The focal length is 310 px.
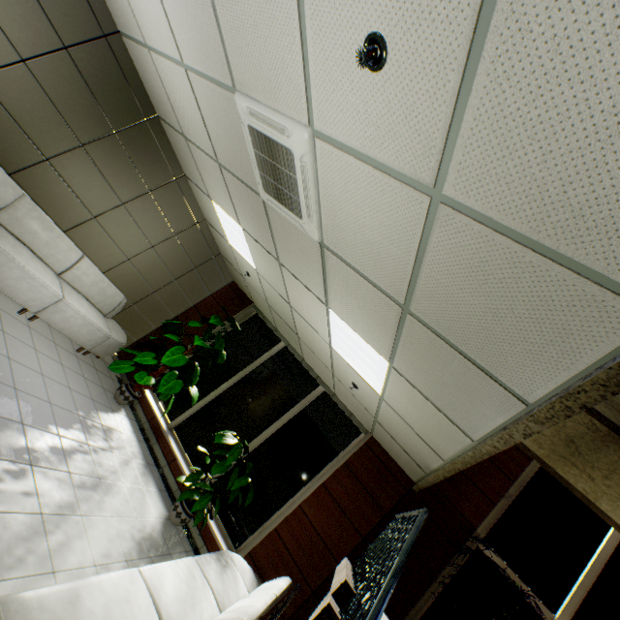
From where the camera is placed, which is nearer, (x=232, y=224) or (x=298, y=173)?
(x=298, y=173)

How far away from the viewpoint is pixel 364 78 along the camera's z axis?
1.51 meters

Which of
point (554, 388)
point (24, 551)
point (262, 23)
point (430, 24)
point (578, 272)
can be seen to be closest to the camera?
point (430, 24)

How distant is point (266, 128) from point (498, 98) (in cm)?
173

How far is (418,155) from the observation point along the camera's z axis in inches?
59.6

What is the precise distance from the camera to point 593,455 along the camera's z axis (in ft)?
13.4

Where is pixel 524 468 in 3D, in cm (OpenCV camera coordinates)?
(354, 262, 512)

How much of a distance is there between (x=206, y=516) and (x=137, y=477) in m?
1.20

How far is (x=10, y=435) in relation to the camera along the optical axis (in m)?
2.96

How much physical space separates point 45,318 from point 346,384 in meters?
4.82

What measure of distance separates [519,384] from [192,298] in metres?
7.12

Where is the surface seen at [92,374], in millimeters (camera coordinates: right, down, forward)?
(-3881, 1149, 5531)

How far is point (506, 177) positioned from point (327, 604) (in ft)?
10.3

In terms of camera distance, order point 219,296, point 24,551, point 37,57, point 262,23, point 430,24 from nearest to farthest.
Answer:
point 430,24, point 262,23, point 24,551, point 37,57, point 219,296

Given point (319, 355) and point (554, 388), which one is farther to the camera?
point (319, 355)

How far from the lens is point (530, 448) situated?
16.6 feet

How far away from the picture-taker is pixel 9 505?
2494mm

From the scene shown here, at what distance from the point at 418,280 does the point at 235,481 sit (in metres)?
4.28

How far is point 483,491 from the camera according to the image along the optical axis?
4992 millimetres

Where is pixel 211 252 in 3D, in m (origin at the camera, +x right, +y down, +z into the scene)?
(-2.26, -1.32, 7.11)

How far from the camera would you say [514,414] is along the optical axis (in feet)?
6.73

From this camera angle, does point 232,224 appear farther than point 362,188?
Yes

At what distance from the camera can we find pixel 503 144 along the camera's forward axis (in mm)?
1187
